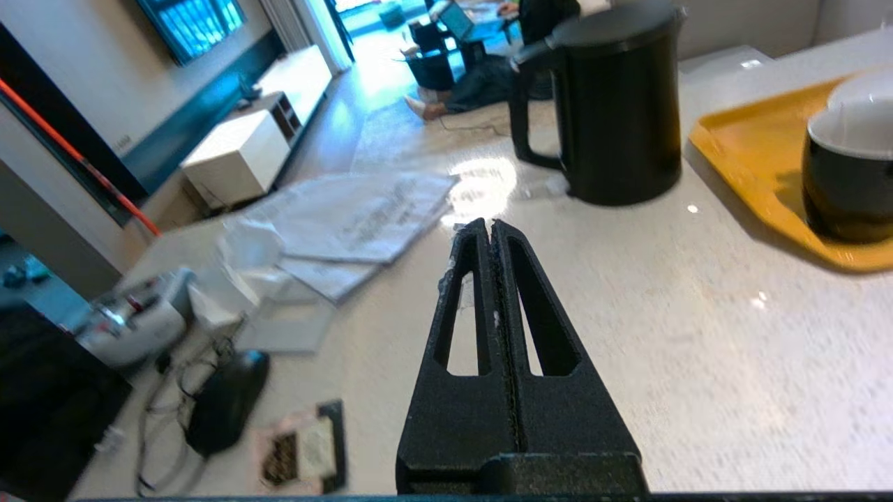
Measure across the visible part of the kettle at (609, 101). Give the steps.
True size: about 17.4 cm
Edge pixels: (508, 99), (678, 104)
Apparent size = sqrt((678 - 508)^2 + (104 - 99)^2) = 170 px
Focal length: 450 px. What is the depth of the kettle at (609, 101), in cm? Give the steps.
Distance = focal length * true size / apparent size = 450 * 17.4 / 170 = 46.1 cm
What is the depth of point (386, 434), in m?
0.41
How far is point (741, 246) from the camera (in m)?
0.43
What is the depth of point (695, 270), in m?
0.43
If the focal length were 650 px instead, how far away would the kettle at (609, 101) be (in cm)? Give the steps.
Distance = focal length * true size / apparent size = 650 * 17.4 / 170 = 66.5 cm
